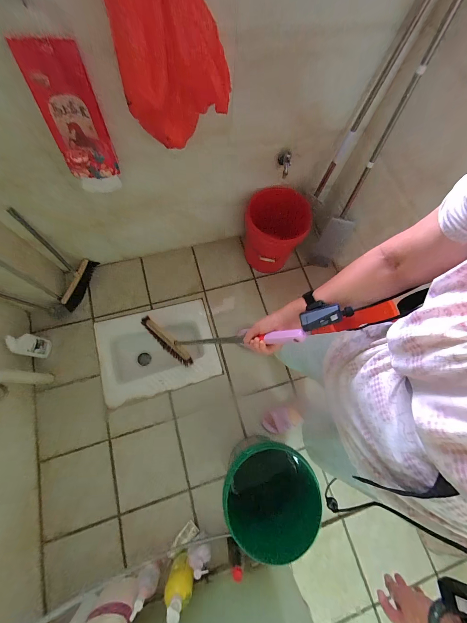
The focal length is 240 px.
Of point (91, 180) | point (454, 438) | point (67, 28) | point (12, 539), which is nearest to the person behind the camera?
point (454, 438)

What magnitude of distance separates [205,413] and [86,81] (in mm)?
1286

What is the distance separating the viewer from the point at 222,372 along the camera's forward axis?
123.8 cm

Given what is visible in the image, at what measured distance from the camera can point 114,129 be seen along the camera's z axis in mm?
829

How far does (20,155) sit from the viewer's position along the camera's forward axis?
80.7 cm

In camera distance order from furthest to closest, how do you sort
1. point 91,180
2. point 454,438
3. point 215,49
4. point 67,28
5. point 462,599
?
point 91,180, point 215,49, point 67,28, point 462,599, point 454,438

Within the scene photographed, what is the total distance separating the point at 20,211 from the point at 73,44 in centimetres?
66.1

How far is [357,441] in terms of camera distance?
0.439 metres

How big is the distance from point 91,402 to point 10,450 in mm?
327

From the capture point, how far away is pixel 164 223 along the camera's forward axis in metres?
1.289

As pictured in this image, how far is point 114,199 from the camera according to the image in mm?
1091

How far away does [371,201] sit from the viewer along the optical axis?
3.565 ft

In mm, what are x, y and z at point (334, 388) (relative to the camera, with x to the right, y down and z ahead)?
(214, 163, 512)

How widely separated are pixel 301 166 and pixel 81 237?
114.8cm

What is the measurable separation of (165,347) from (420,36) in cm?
142.6

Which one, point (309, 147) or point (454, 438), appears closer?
point (454, 438)

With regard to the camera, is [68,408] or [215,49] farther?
[68,408]

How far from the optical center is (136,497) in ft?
3.481

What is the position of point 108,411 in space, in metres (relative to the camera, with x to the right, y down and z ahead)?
(-0.590, 0.469, 1.135)

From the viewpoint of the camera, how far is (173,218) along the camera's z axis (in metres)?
1.273

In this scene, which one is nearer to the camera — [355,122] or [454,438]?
[454,438]

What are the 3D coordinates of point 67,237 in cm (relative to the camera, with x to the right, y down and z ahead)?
(-79.0, -35.4, 114.5)

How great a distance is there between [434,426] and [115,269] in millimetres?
1495
